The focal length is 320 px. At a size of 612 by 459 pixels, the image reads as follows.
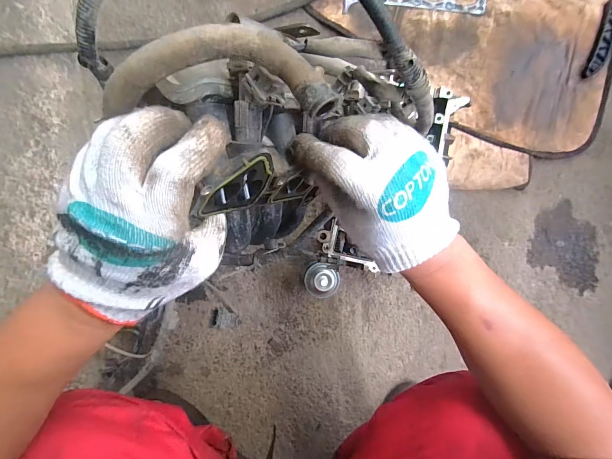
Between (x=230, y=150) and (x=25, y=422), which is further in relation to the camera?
(x=25, y=422)

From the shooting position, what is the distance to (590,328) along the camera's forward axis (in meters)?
0.693

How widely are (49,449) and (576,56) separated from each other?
1141 millimetres

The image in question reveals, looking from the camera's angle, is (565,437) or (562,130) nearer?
(565,437)

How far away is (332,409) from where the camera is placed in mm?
665

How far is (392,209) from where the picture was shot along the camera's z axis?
0.748 feet

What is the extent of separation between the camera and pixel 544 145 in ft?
2.347

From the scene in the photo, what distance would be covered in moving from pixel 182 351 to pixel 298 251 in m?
0.399

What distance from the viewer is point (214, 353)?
0.659 meters

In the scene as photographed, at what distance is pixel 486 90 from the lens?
711mm

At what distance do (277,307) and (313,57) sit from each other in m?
0.514

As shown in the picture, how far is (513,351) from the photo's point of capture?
266 millimetres

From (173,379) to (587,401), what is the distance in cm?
64.6

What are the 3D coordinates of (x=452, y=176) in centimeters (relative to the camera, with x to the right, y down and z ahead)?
(31.7, -11.5, 69.0)

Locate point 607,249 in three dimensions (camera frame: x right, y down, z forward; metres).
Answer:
(0.686, 0.047, 0.717)

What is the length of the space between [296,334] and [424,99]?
54.6cm

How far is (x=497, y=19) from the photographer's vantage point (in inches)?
28.71

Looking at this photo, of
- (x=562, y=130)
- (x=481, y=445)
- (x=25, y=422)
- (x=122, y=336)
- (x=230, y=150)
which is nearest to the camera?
(x=230, y=150)

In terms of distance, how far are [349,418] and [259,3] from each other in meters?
0.897

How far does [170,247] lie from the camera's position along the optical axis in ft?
0.670

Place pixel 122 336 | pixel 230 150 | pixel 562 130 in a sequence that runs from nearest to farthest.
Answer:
pixel 230 150, pixel 122 336, pixel 562 130

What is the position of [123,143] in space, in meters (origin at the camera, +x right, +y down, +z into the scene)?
(-0.095, -0.045, 0.173)
